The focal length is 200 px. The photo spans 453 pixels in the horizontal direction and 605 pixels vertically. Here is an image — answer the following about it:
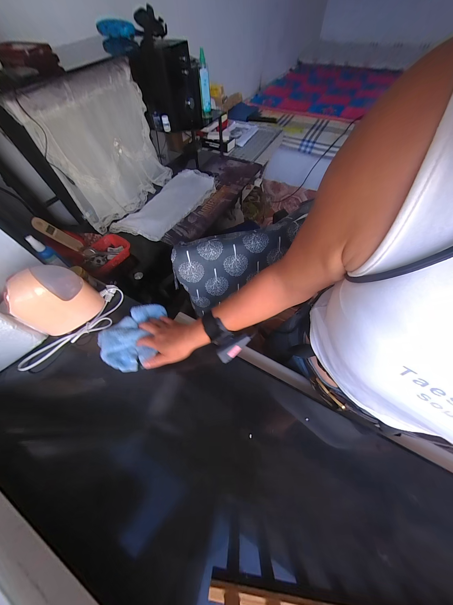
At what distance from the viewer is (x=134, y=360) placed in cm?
42.8

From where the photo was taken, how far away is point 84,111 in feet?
2.22

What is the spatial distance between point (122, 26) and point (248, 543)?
1.57m

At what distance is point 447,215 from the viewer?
11.3 cm

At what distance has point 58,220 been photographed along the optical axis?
76.5 centimetres

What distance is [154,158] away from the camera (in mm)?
961

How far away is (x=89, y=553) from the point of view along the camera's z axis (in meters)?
0.31

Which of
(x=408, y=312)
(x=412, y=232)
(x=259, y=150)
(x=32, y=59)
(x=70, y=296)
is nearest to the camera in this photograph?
(x=412, y=232)

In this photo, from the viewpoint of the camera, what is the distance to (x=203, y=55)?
0.85 meters

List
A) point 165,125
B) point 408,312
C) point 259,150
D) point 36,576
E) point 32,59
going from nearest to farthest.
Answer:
1. point 408,312
2. point 36,576
3. point 32,59
4. point 165,125
5. point 259,150

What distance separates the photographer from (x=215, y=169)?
106.1cm

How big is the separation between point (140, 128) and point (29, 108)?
397mm

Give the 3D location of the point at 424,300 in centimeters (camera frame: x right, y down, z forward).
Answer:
(13.5, -0.2, 13.8)

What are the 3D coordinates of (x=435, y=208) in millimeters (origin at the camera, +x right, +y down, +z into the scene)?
(117, -52, 114)

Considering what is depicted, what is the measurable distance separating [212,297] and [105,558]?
1.491 feet

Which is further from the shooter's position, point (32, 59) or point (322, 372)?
point (32, 59)

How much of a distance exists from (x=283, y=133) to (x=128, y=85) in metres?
1.17

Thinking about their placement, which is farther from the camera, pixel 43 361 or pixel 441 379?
pixel 43 361

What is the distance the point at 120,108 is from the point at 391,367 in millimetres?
1123

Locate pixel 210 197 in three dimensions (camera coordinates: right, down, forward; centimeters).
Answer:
(-7.6, -49.2, 95.3)

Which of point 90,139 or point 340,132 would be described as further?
point 340,132

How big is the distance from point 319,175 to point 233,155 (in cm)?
68.7

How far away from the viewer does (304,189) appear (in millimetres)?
1727
